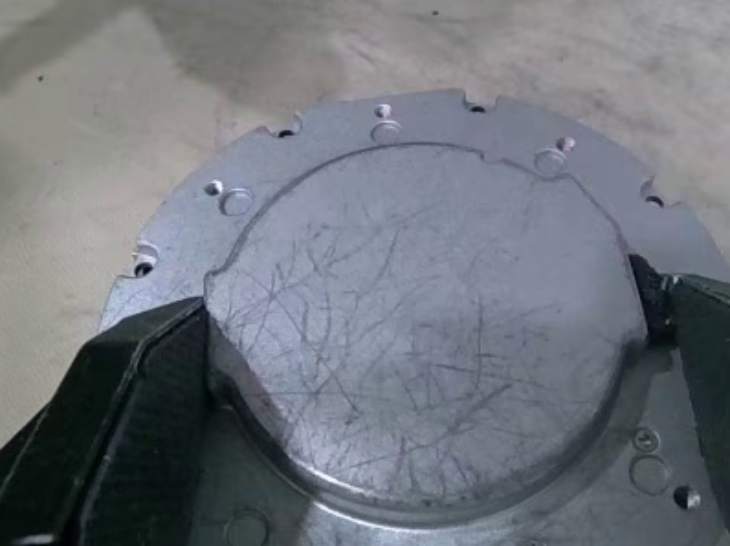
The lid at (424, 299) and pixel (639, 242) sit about 35 millimetres from each other.
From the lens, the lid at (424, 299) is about 99 millimetres away.
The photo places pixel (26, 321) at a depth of 144 millimetres.
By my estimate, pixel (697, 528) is 87 millimetres from the camera.
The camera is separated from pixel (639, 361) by 97 millimetres.
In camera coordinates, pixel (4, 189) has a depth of 161 millimetres.
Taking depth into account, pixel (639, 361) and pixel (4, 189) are 137 millimetres apart.
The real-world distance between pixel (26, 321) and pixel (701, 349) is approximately 122 millimetres.
